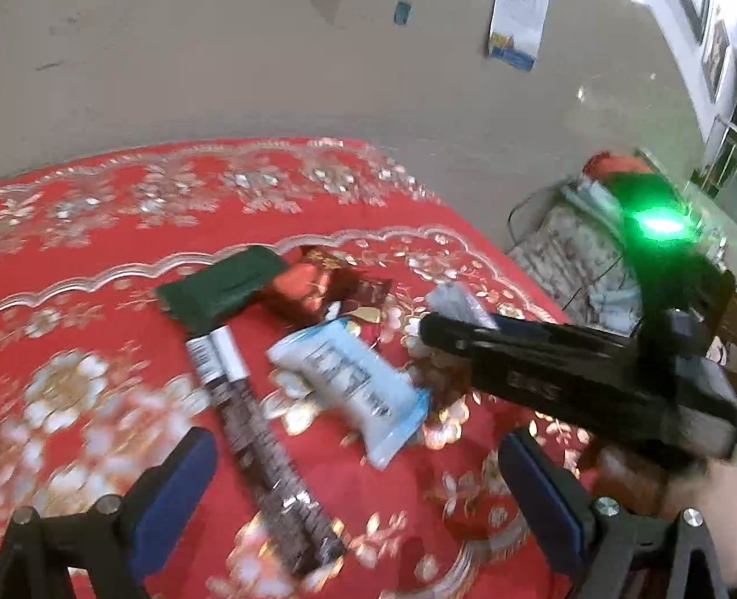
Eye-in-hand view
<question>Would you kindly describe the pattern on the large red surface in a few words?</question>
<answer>Pale and gold flowers</answer>
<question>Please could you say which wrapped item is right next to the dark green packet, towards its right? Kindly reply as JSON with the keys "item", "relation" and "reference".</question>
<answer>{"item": "shiny red packet", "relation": "next to", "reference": "dark green packet"}</answer>
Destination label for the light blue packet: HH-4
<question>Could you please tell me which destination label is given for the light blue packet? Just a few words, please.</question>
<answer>HH-4</answer>
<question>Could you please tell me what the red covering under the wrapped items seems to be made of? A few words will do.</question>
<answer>Fabric</answer>
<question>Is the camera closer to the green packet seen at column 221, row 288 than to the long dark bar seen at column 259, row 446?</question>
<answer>No</answer>
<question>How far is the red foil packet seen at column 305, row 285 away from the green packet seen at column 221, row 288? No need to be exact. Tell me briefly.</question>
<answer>Roughly 5 cm in a straight line.</answer>
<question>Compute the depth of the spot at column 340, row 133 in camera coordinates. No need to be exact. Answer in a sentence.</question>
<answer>The depth is 59 cm.</answer>
